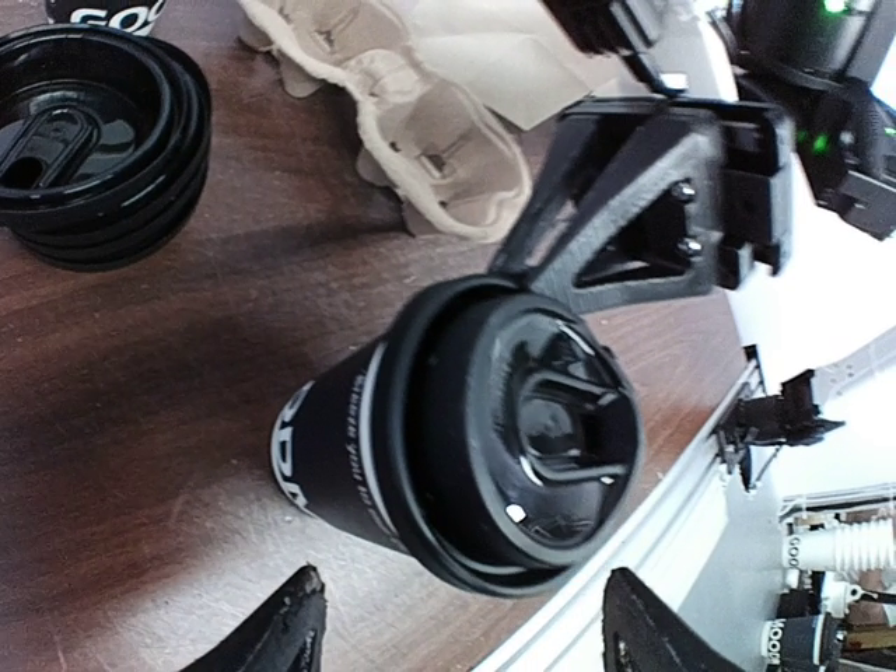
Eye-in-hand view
<question>how far in front of the tool tip is the cup at (471, 444), along the approach
Options: 13 millimetres | 27 millimetres</question>
<answer>13 millimetres</answer>
<question>Alignment to the cup at (471, 444), two components please: lateral and vertical.
Options: 1 millimetre right / 32 millimetres up | 1 millimetre right / 32 millimetres down</question>
<answer>1 millimetre right / 32 millimetres up</answer>
<question>the 3d offset from hand to the lid at (104, 108) in hand frame
Options: 129 millimetres right / 116 millimetres up / 80 millimetres forward | 129 millimetres left / 116 millimetres down / 80 millimetres forward | 129 millimetres left / 116 millimetres up / 80 millimetres forward | 129 millimetres right / 116 millimetres down / 80 millimetres forward</question>
<answer>129 millimetres left / 116 millimetres up / 80 millimetres forward</answer>
